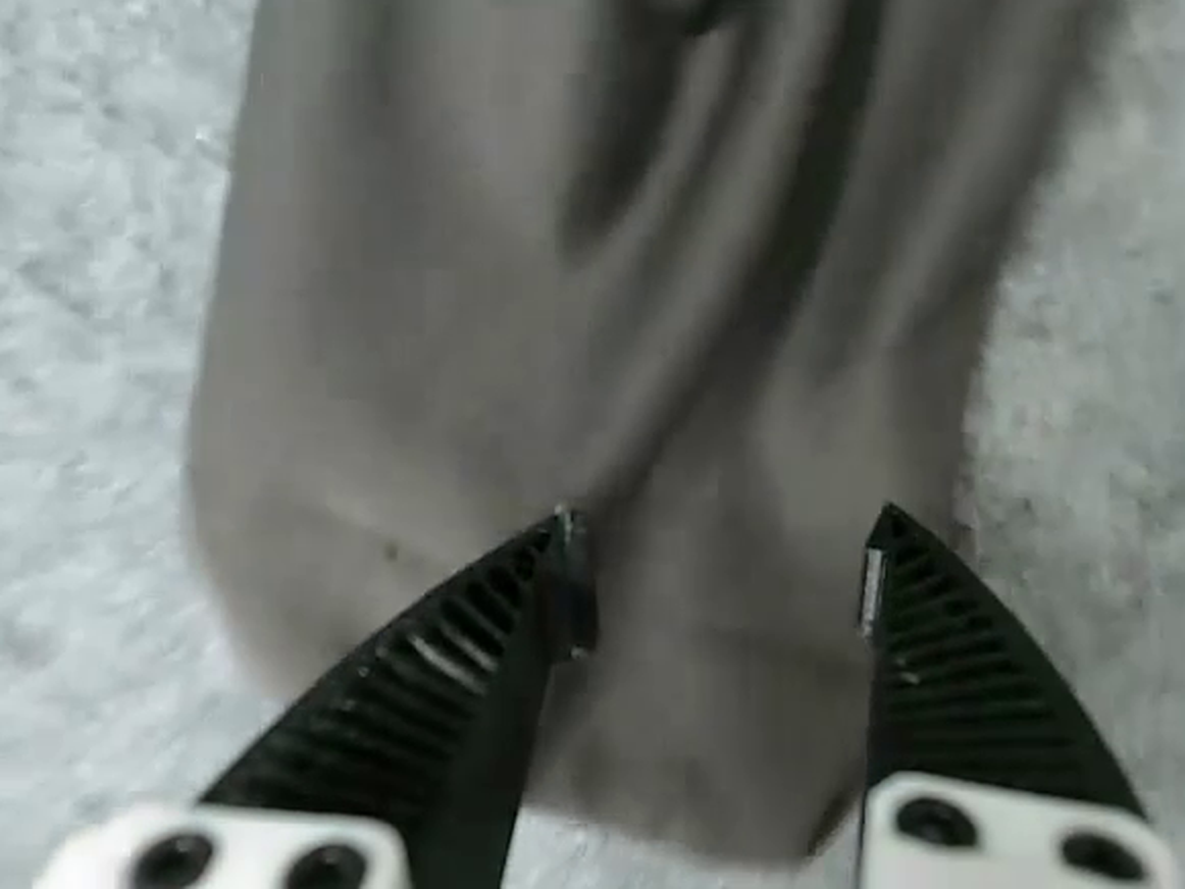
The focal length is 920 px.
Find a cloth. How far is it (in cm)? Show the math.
Pixel: (623, 211)
Edges: (233, 187), (966, 397)
Size in pixels = sqrt((966 - 233)^2 + (397 - 187)^2) = 762 px
True size: about 12.9 cm
Depth = focal length * true size / size in pixels = 920 * 12.9 / 762 = 15.6 cm
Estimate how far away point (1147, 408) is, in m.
0.167
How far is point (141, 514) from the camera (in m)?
0.171
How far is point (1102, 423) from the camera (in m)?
0.167
